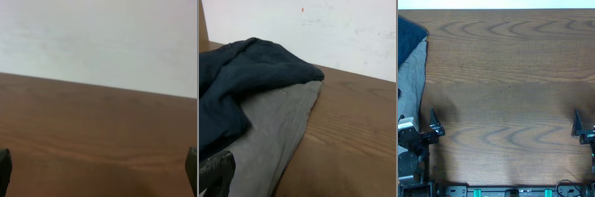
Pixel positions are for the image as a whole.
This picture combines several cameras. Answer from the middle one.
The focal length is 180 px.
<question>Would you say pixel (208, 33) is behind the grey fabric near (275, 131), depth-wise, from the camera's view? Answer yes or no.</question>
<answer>Yes</answer>
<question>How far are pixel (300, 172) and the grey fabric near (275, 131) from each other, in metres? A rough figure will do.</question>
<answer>Estimated: 0.07 m.</answer>
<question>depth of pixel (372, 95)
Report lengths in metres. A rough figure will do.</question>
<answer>Pixel (372, 95) sits about 0.48 m away.</answer>
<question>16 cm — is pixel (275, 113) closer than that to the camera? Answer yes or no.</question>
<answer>No</answer>
